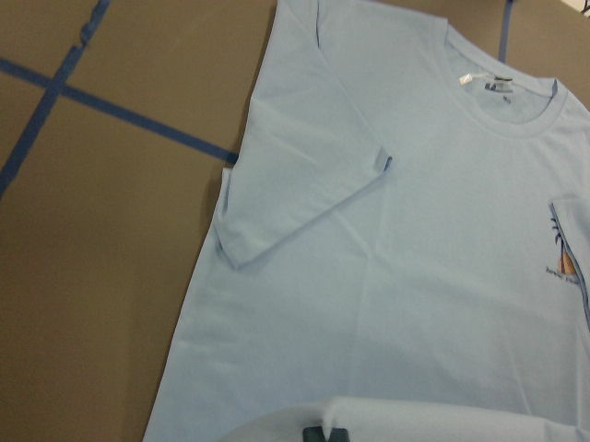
I'd like the distance from the camera to point <285, 375>. Answer in cm.
=> 32.1
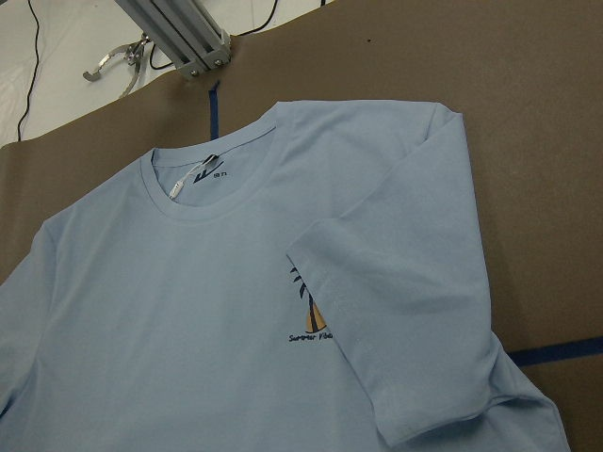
I'd like the distance from the camera to point <569, 75>. Answer in cm.
=> 34.4
